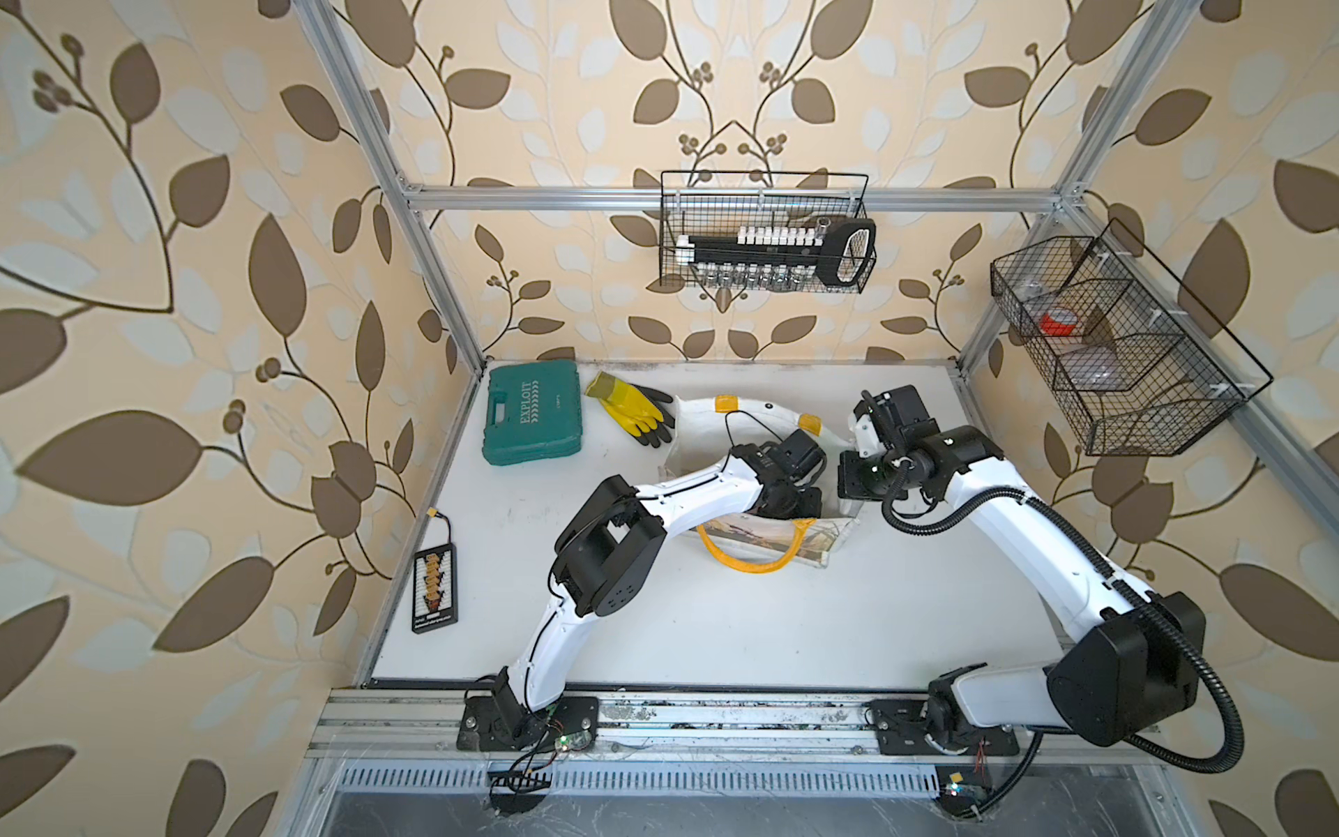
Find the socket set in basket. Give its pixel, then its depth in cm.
(840, 250), 85.0 cm
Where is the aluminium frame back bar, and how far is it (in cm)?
(422, 200), 93.7 cm
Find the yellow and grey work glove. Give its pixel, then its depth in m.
(641, 410), 1.109 m
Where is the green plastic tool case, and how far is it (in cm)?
(532, 410), 107.5 cm
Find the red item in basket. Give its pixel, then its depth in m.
(1054, 323), 0.821 m
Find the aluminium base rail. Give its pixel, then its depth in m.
(359, 726), 0.766 m
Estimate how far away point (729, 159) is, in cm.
89.3
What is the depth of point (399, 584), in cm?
93.8
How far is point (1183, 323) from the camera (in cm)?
69.5
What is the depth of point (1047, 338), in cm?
84.3
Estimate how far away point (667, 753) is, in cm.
73.1
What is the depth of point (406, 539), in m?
0.997
